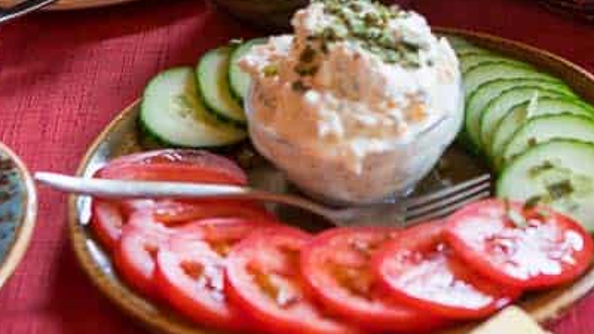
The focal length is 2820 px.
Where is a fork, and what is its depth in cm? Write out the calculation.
Pixel: (285, 201)
Opposite edges: (39, 183), (489, 193)
Size in the image = √((489 − 39)² + (193 − 183)²) = 450 px
Actual size ≈ 17.2 cm
Depth = focal length × actual size / size in the image = 2820 × 17.2 / 450 = 107.8 cm
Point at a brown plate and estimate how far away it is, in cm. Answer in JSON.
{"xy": [444, 171], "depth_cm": 111.2}
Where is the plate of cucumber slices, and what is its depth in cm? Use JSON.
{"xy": [358, 266], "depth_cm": 104.4}
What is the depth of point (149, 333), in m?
1.054
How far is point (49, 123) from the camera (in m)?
1.166
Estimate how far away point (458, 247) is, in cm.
104.1
